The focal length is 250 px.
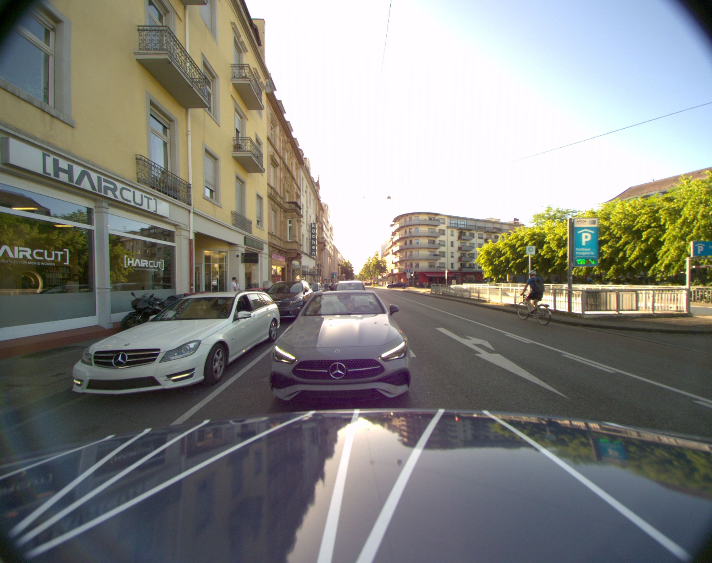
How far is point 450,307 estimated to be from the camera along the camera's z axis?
1530 centimetres

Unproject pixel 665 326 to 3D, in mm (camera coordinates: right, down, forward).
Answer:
(10208, 1385, 8274)

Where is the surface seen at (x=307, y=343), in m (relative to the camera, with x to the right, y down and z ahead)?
(-0.67, 0.78, 3.32)

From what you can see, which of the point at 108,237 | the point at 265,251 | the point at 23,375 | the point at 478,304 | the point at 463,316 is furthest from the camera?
the point at 265,251

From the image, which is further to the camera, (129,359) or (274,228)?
(274,228)

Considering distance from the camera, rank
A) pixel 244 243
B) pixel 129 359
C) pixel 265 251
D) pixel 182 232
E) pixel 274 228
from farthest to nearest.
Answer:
pixel 274 228, pixel 265 251, pixel 244 243, pixel 182 232, pixel 129 359

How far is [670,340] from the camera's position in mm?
7000

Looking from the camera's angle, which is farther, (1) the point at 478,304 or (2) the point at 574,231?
(1) the point at 478,304

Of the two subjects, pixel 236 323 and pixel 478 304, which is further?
pixel 478 304

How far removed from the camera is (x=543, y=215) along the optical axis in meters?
41.0

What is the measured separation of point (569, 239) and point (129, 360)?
13910 millimetres

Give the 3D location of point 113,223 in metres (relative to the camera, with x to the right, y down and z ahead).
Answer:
(-6.91, -1.72, 7.09)

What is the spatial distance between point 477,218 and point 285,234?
196ft

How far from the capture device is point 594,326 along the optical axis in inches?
339

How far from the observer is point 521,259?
2810 centimetres

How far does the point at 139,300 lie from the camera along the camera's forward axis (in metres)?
7.27

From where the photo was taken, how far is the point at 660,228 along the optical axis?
16.6 metres

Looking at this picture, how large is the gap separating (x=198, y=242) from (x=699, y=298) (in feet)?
92.0

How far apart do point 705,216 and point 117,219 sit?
2681 centimetres

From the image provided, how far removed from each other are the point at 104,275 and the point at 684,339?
16.1 meters

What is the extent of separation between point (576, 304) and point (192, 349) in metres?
12.5

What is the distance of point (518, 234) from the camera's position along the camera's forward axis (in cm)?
2924

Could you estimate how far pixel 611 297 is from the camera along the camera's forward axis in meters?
9.53
